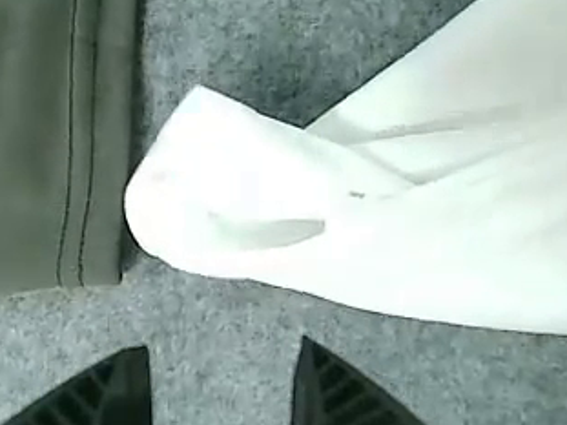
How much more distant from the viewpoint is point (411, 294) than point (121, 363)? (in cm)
10.9 centimetres
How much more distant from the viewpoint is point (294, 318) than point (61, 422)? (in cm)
14.5 centimetres
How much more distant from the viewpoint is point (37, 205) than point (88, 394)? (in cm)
13.3 centimetres
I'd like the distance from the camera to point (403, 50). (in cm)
25.1 centimetres
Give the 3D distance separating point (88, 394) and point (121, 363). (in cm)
1.0 centimetres
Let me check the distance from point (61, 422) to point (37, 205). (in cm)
15.1 centimetres
